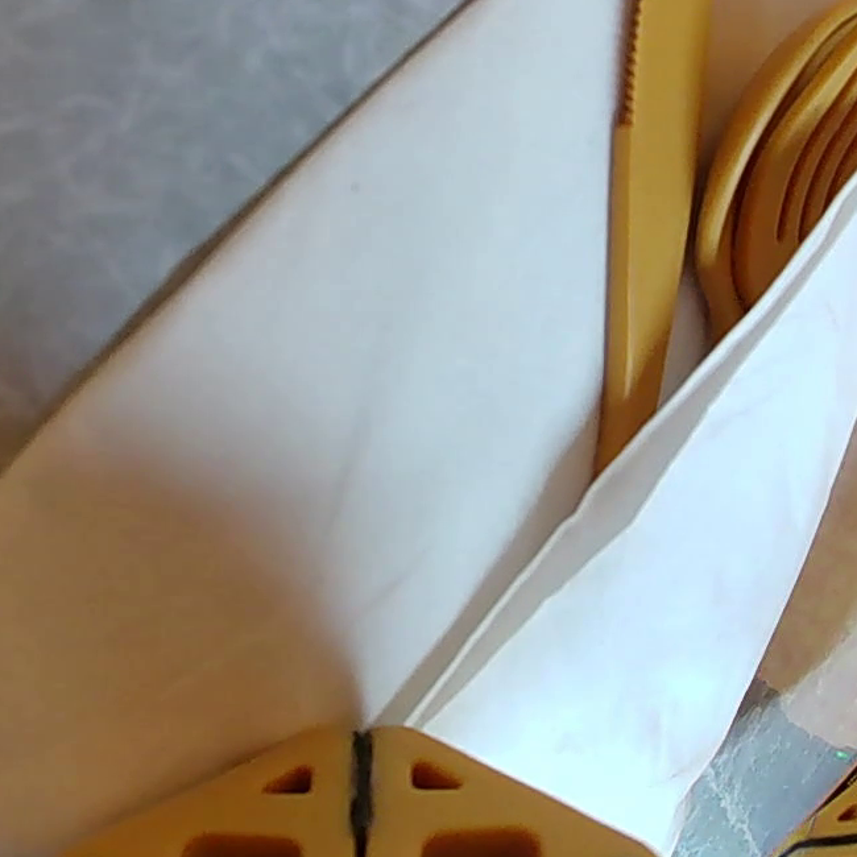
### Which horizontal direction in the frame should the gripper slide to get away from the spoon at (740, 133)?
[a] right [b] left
b

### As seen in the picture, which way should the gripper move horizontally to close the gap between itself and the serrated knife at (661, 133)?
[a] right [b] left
a

